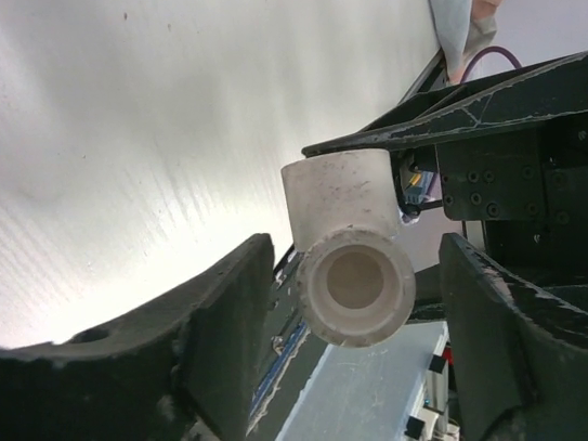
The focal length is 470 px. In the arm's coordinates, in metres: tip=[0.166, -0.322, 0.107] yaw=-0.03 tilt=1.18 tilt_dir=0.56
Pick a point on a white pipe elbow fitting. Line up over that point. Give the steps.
White pipe elbow fitting: pixel (351, 246)
Spot straight below the gripper: (137, 193)
Gap right in the image ≈ -0.013 m, ignoring height (the point only appears right of the landing spot because of the viewpoint)
Gap up in the image ≈ 0.005 m, ignoring height (the point only appears below the landing spot because of the viewpoint)
Image right, in the arm's axes = (cos(yaw), sin(yaw)) = (cos(-0.03), sin(-0.03)) = (1.000, -0.030)
Image up, in the arm's axes = (-sin(yaw), cos(yaw)) = (0.030, 1.000)
Move = gap right × image right + gap up × image up = -0.013 × (1.000, -0.030) + 0.005 × (0.030, 1.000) = (-0.013, 0.005) m
Target = tip + move = (0.166, -0.322) + (-0.013, 0.005) = (0.153, -0.317) m
Distance to move = √((-0.013)² + 0.005²) = 0.014 m
Lined up already (within 0.02 m)? 0.014 < 0.02, so yes
